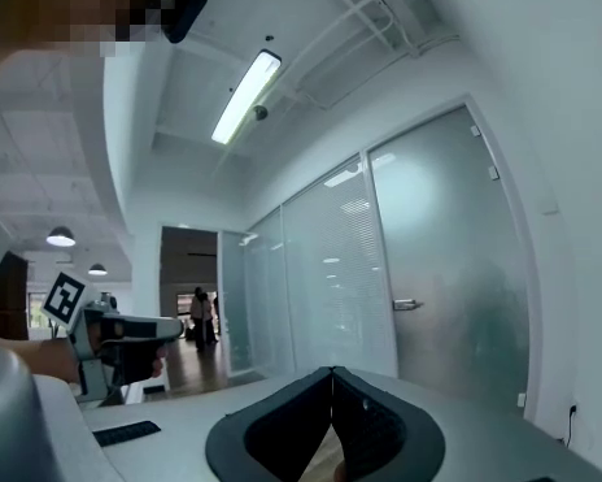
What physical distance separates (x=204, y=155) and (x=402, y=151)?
10.396 feet

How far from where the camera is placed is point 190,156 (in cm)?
307.1

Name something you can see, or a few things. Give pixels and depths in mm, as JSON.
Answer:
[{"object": "handle", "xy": [406, 304], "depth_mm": 1132}]

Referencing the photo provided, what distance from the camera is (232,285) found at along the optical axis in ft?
9.761

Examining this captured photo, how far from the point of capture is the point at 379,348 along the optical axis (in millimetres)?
1212

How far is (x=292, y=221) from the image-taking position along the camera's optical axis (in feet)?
7.317

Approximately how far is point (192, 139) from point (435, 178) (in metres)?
3.515

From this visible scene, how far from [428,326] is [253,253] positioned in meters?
2.470

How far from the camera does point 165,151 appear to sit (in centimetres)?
284.9

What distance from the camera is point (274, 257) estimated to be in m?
2.444

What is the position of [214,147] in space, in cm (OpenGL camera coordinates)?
(-155.3, 169.1, -335.5)

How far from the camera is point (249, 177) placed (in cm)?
340.2

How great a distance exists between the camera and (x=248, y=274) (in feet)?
9.882

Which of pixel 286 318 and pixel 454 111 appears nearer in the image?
pixel 454 111

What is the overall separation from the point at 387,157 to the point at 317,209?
0.801 metres

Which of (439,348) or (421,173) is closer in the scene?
(439,348)

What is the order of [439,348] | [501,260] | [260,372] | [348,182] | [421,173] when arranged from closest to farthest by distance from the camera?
[501,260] < [439,348] < [421,173] < [348,182] < [260,372]

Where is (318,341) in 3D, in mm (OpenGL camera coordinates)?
(153, -947, -1701)
